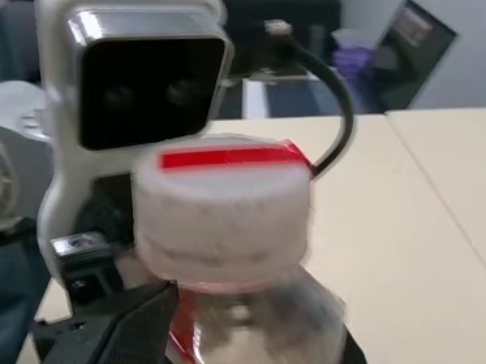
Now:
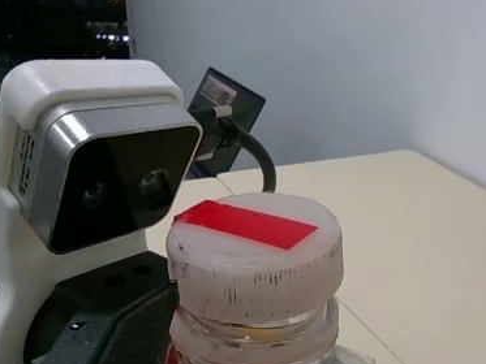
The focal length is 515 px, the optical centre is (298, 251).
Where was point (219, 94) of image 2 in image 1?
[412, 27]
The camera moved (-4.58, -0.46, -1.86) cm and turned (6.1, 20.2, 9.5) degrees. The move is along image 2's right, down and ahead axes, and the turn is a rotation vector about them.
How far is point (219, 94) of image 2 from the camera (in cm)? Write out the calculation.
In image 1: (412, 27)
Lens distortion: small
Corrected for the turn = (412, 27) rotated by (-6.1, -20.2, -9.5) degrees = (195, 90)
Shift in x = 195 - 219 = -24 px
Pixels from centre = 195 - 298 = -103 px
Depth = (focal length * move right - pixels from centre * move ahead) / shift = (515 * (-4.58) - (-103) * (-1.86)) / (-24) = (-2358.7 - 191.58) / (-24) = -2550.28 / (-24) = 106.3 cm
